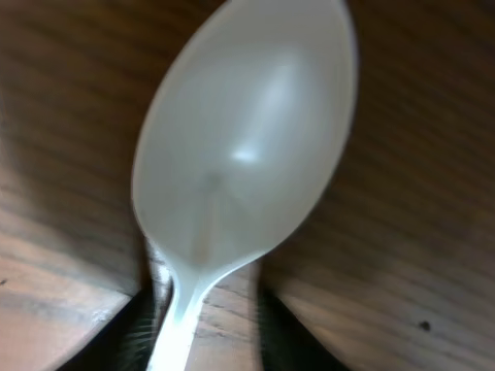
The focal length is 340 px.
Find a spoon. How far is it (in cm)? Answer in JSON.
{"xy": [243, 135], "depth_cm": 7.0}
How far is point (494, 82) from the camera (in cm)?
7.1
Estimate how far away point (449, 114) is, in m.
0.074
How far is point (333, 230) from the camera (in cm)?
8.7
